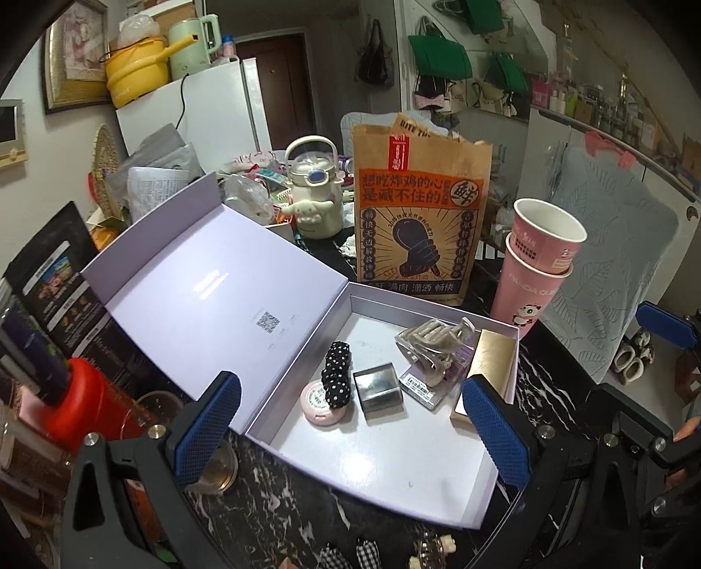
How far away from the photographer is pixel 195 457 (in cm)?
6.4

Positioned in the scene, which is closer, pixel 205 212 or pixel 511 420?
pixel 511 420

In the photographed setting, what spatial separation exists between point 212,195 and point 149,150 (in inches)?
9.10

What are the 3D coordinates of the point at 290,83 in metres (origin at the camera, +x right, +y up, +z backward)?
(-0.802, 2.878, -2.726)

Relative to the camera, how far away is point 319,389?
0.275 meters

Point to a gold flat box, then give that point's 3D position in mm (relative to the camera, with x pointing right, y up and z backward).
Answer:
(488, 363), at (144, -70, -248)

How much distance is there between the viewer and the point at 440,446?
237 mm

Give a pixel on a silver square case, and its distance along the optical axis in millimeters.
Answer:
(377, 385), 261 millimeters

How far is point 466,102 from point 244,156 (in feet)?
6.252

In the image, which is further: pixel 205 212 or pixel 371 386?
pixel 205 212

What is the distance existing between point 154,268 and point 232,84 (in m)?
0.771

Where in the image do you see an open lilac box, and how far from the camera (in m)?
[376,464], 0.232 m

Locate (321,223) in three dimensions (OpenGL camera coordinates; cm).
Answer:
(-5.1, 13.2, -47.4)

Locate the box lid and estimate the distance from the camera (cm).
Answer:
(210, 289), 27.4 cm

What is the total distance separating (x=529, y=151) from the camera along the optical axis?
1176mm

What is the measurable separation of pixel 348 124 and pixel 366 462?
2.888 ft

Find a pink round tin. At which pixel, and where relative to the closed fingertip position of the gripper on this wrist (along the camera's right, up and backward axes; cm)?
[317,405], offset (-3.3, -7.8, -13.1)

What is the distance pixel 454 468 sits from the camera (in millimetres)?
217

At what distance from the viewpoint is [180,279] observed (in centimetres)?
26.7

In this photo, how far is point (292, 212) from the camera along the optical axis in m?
0.459

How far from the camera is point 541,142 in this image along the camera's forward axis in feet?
3.519

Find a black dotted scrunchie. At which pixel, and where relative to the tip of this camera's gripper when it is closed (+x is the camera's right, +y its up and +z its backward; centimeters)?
(336,377), offset (-1.3, -4.6, -13.0)

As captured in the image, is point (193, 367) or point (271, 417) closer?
point (193, 367)
